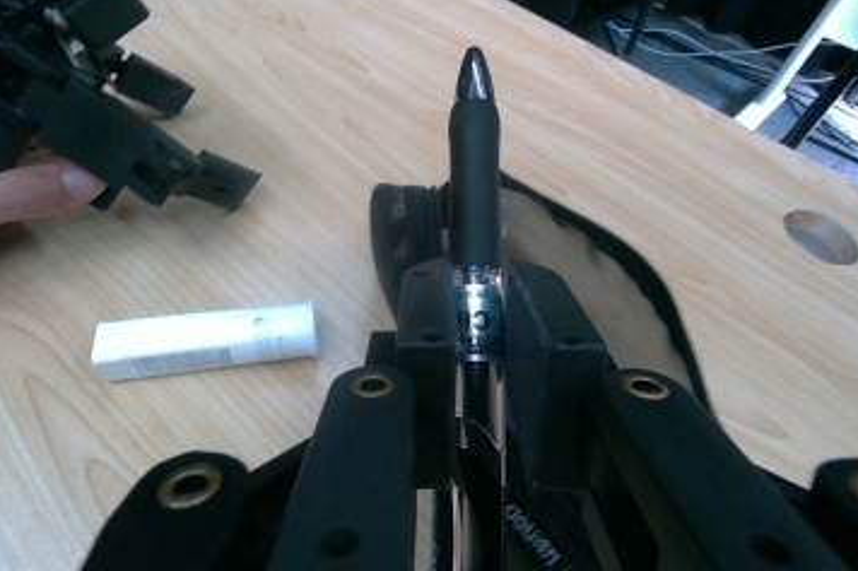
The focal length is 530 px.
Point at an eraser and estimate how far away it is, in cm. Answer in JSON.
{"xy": [186, 343], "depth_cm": 21.5}
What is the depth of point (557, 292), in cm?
9.2
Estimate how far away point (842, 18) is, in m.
1.408
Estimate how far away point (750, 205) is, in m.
0.355
